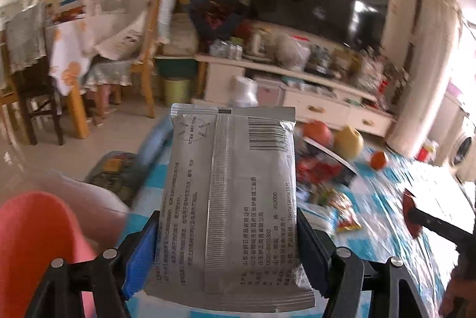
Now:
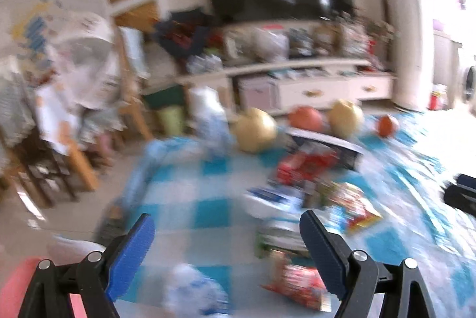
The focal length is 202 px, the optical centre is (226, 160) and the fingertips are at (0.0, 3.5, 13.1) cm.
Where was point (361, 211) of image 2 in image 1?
[348, 218]
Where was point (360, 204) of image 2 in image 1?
[348, 212]
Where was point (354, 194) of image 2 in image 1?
[346, 203]
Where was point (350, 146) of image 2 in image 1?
[349, 167]
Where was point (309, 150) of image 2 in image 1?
[321, 158]
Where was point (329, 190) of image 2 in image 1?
[329, 194]
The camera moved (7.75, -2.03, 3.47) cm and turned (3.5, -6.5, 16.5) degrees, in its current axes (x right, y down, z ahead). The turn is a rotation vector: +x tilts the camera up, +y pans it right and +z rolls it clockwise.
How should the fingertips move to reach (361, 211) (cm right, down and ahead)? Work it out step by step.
Match in image 1: (348, 218)
Lens distortion: too large to triangulate
Depth: about 20.9 cm
Right of the camera: about 17.2 cm
Down from the camera: about 6.6 cm
Offset = (right, down, depth) - fingertips = (17.2, 6.6, 20.9) - (0.0, 3.5, 13.1) = (17.2, 3.1, 7.8) cm
If I closed now, would that point be between the fingertips? no
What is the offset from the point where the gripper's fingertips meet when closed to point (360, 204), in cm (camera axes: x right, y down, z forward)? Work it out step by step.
Match in image 1: (348, 212)
Lens distortion: too large to triangulate
Depth: about 21.5 cm
Right of the camera: about 17.3 cm
Down from the camera: about 5.7 cm
Offset = (right, down, depth) - fingertips = (17.3, 5.7, 21.5) - (0.0, 3.5, 13.1) = (17.3, 2.2, 8.4) cm
If I closed now, would that point be between the fingertips? no
